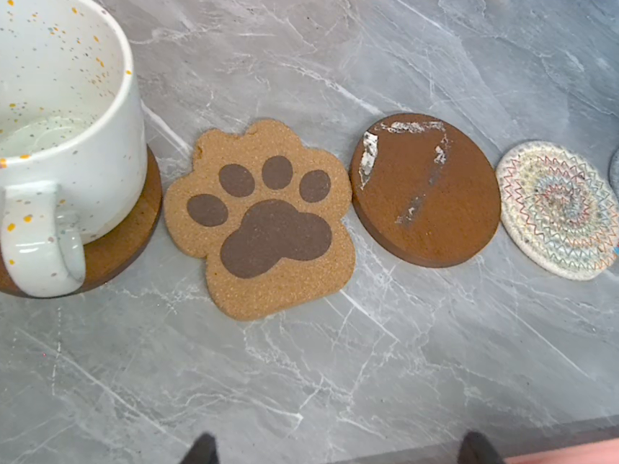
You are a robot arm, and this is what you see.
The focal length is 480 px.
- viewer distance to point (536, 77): 0.408 m.
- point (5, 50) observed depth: 0.236 m.
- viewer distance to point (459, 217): 0.320 m.
